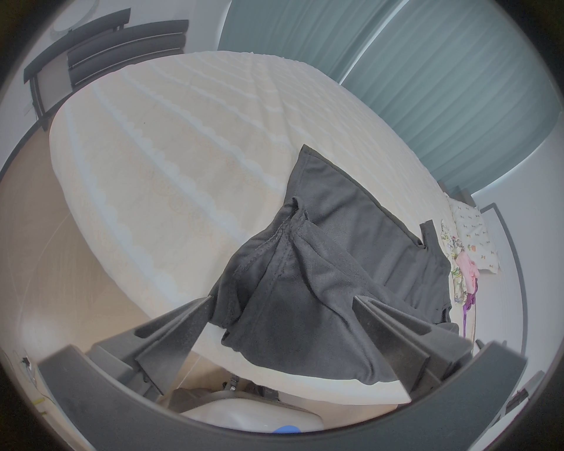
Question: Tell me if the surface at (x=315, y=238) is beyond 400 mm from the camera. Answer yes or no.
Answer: No.

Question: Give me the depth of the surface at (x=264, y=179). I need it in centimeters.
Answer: Roughly 18.0 cm.

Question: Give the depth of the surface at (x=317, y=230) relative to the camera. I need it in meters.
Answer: The camera is 0.166 m from the surface at (x=317, y=230).

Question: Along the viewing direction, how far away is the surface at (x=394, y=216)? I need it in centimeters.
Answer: Its depth is about 26.6 cm.

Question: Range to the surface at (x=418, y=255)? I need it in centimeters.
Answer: It's roughly 26.1 cm from the lens.

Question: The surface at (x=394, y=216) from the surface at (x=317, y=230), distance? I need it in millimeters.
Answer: approx 216 mm

